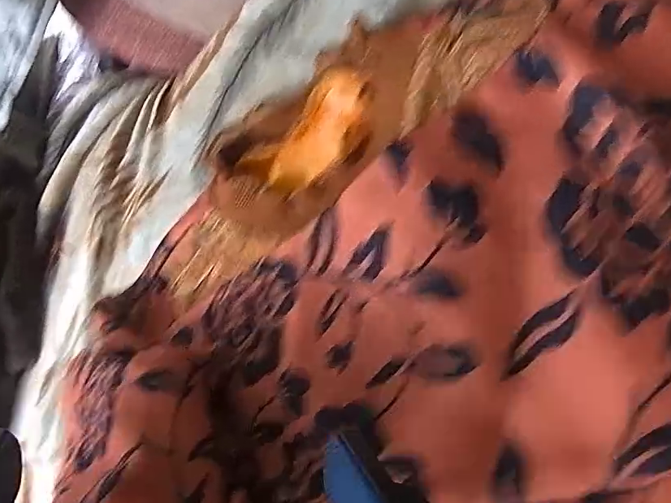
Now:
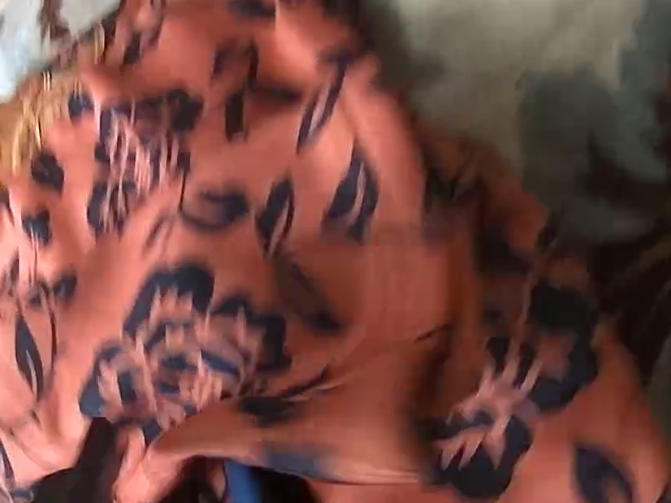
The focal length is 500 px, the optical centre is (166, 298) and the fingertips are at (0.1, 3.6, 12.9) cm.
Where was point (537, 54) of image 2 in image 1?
out of view
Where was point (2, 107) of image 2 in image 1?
[375, 37]
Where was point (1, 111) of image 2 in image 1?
[376, 41]
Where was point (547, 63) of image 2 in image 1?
out of view
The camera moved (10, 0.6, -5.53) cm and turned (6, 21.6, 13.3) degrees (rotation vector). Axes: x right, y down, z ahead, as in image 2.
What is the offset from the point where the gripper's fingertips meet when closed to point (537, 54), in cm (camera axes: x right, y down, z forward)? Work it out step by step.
Same point in image 1: out of view, so can't triangulate
Depth by eye ≈ 11.4 cm
Right of the camera ≈ 12.0 cm
Down from the camera ≈ -7.9 cm
Offset = (right, down, depth) − fingertips = (12.0, -7.9, 11.4) − (0.1, 3.6, 12.9) = (11.9, -11.5, -1.5) cm
Is that point where the fingertips would close? no
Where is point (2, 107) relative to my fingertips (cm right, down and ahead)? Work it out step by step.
Same point in image 1: (375, 37)
Lens distortion: too large to triangulate
Depth by eye ≈ 30.4 cm
Right of the camera ≈ -11.0 cm
Down from the camera ≈ -12.7 cm
Offset = (right, down, depth) − fingertips = (-11.0, -12.7, 30.4) − (0.1, 3.6, 12.9) = (-11.1, -16.3, 17.5) cm
Is that point where the fingertips would close? no
